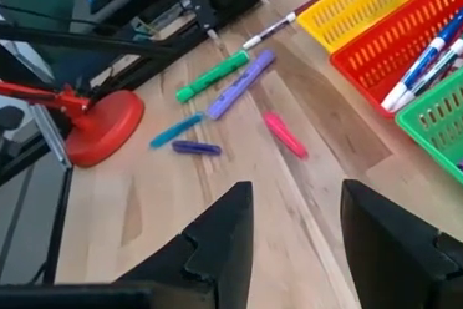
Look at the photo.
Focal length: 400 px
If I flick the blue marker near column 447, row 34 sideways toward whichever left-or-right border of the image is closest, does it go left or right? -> right
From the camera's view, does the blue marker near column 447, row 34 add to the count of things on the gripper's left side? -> no
